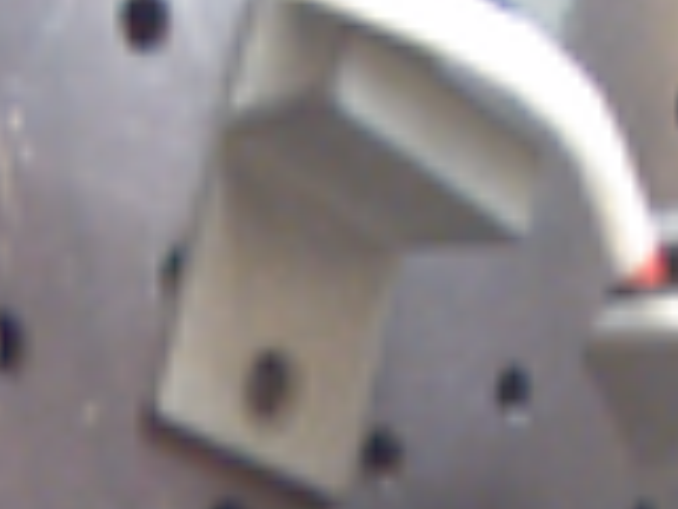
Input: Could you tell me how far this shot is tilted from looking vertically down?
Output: ~34°.
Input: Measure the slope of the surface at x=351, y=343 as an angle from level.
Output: ~2°.
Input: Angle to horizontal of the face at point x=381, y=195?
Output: ~88°.
